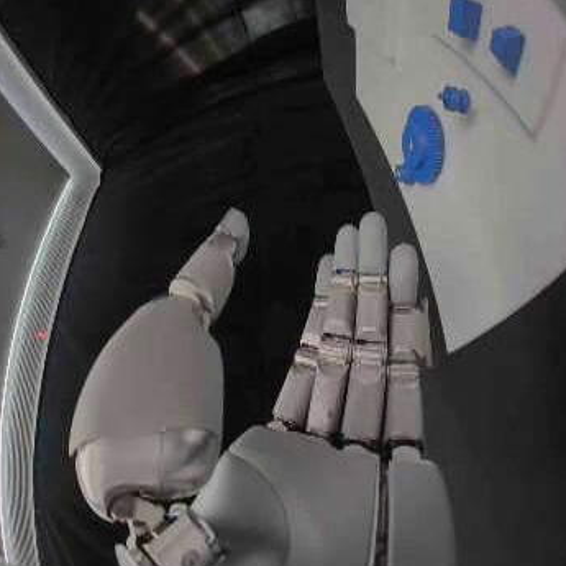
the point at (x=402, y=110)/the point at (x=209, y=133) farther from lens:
the point at (x=209, y=133)
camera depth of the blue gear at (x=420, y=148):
167 millimetres
